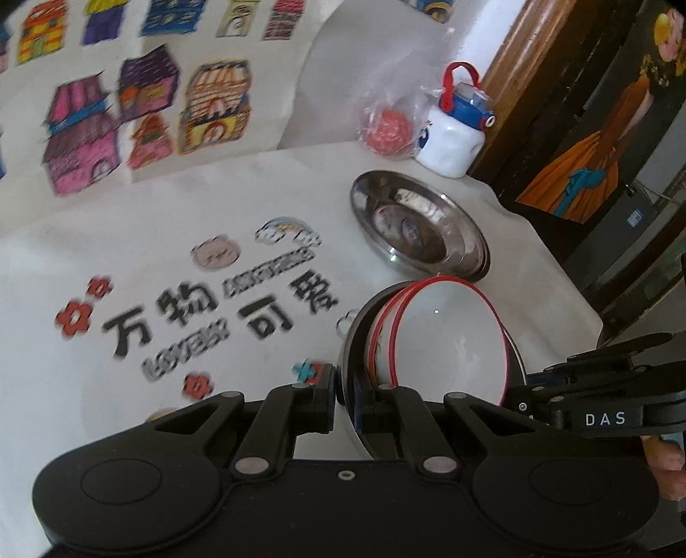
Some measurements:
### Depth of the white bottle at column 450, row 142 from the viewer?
Around 43.8cm.

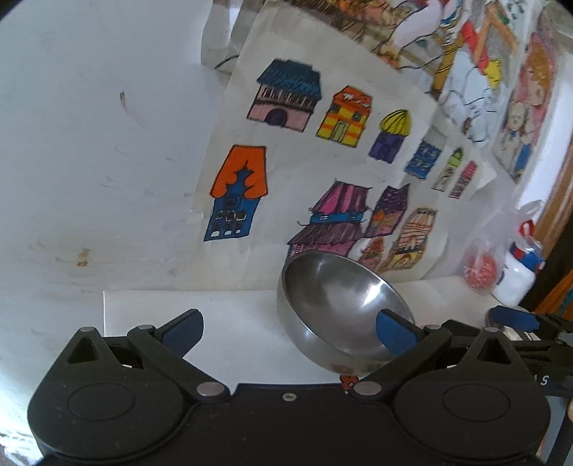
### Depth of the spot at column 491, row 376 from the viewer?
Around 5.2cm.

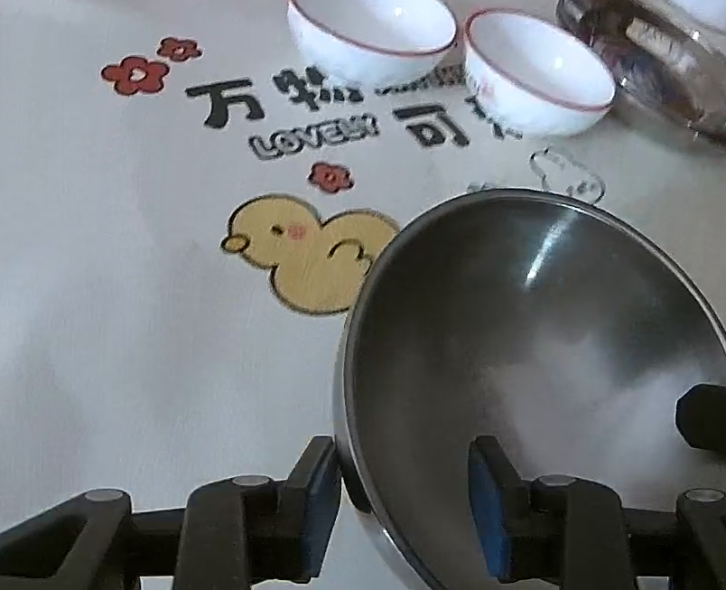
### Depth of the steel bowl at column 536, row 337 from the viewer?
Around 19.5cm.

